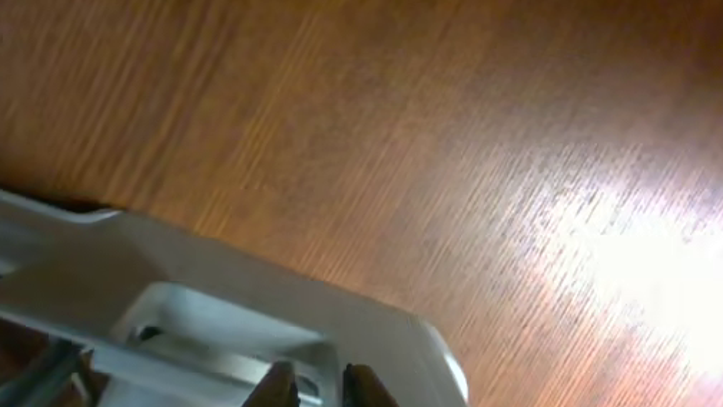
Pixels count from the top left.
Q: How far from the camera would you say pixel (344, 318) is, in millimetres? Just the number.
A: 184
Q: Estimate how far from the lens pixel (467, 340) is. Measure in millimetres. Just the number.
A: 231
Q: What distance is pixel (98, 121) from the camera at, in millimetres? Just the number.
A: 191
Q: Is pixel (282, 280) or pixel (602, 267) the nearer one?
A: pixel (282, 280)
